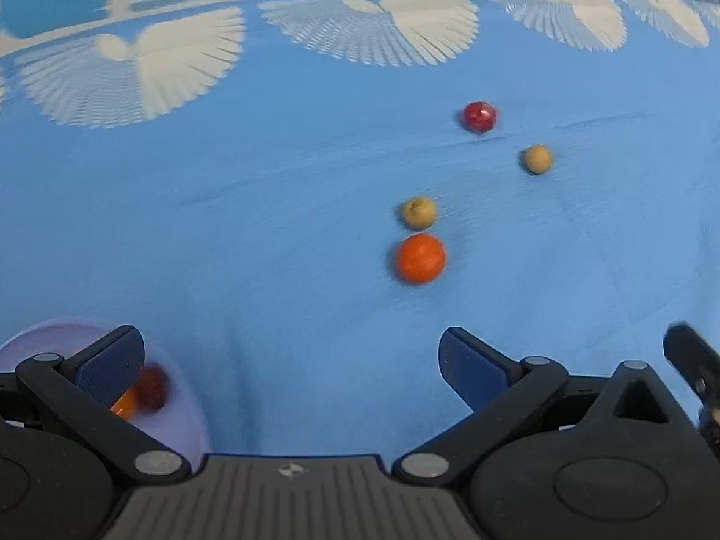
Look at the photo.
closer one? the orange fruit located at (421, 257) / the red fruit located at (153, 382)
The red fruit

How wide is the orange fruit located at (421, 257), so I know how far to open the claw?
37 mm

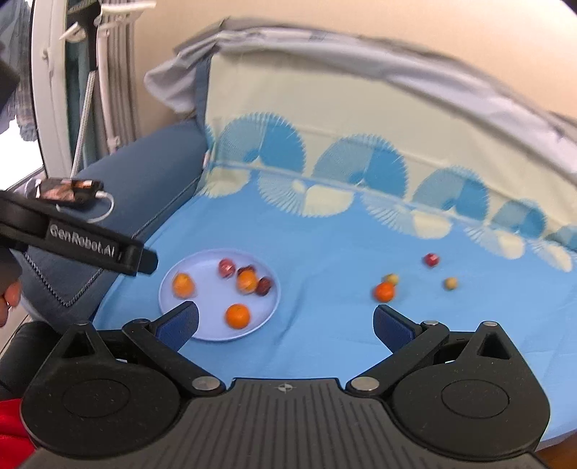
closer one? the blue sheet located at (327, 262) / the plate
The plate

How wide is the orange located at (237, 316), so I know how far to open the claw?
38 mm

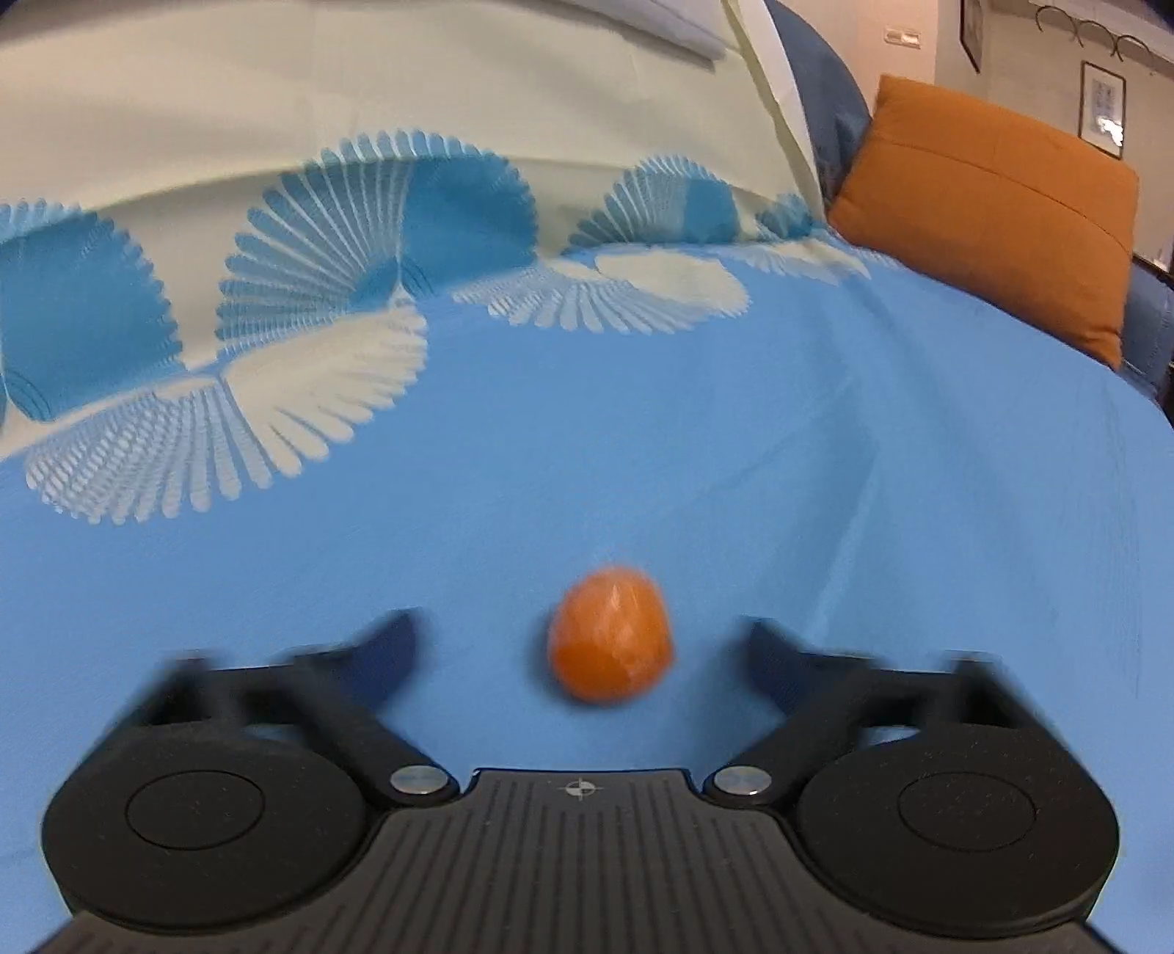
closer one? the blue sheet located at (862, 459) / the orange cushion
The blue sheet

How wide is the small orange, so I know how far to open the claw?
33 mm

